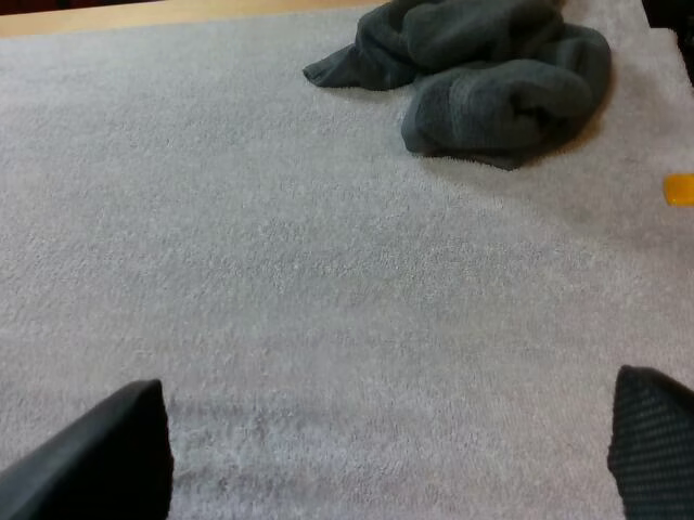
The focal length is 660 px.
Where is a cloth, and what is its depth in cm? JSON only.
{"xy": [531, 81], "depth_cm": 42.0}
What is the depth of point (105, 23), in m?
0.74
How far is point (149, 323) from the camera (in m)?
0.44
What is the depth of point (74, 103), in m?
0.64
